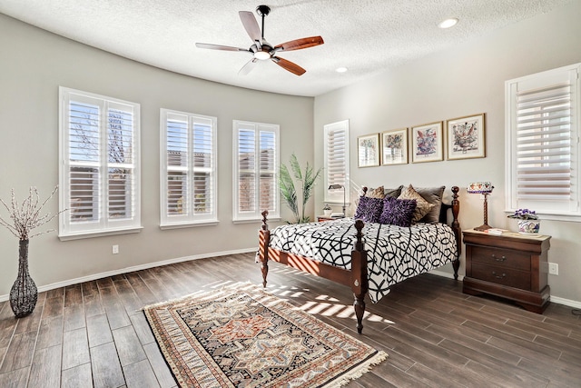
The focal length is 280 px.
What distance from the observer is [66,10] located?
297cm

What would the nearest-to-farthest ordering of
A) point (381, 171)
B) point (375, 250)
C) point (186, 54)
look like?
point (375, 250)
point (186, 54)
point (381, 171)

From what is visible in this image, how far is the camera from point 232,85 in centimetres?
523

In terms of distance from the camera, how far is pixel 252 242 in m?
5.48

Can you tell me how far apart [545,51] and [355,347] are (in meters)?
3.71

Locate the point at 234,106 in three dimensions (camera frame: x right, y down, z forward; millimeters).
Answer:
(-1049, -1638, 5266)

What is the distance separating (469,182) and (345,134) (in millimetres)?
2352

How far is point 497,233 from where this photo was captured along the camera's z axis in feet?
9.93

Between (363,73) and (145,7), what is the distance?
3283 mm

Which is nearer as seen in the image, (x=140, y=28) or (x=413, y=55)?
(x=140, y=28)

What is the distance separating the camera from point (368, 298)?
10.3 feet

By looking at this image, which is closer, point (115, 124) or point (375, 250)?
point (375, 250)

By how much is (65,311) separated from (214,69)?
373cm

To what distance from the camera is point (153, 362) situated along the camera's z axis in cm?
201

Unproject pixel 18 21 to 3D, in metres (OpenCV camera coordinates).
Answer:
(-3.09, -1.96, 3.19)

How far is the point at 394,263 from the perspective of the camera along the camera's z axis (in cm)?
267

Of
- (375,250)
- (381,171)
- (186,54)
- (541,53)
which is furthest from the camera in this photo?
(381,171)

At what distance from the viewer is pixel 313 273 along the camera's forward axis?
3.01 m

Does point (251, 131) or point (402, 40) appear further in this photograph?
point (251, 131)

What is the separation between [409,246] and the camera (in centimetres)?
290

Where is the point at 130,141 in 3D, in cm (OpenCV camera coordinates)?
(-239, -79, 418)

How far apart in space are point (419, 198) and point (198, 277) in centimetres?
322

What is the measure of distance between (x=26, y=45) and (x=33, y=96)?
0.58 m
